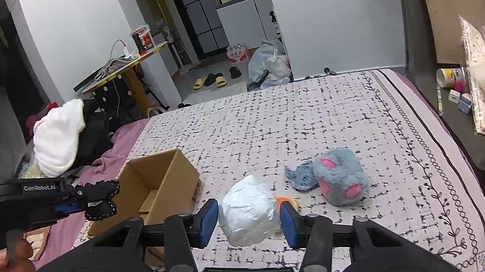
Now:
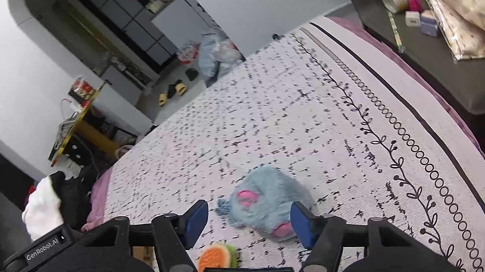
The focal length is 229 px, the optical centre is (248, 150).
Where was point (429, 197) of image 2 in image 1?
[445, 199]
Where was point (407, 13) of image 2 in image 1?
[452, 91]
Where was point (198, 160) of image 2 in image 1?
[264, 135]
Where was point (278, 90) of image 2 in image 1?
[346, 108]
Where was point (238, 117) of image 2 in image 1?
[308, 115]
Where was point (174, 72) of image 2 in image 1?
[216, 65]
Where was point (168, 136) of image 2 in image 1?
[229, 110]
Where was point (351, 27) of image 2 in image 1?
[409, 85]
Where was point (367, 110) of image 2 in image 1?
[411, 141]
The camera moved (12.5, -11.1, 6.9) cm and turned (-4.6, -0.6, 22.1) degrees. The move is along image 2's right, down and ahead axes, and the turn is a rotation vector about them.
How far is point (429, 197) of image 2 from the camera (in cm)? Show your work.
Same point in image 1: (445, 199)
Lens distortion: too large to triangulate
Depth ≈ 17.6 cm
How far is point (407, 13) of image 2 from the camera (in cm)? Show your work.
Same point in image 1: (452, 91)
Lens distortion: too large to triangulate
Depth ≈ 35.6 cm
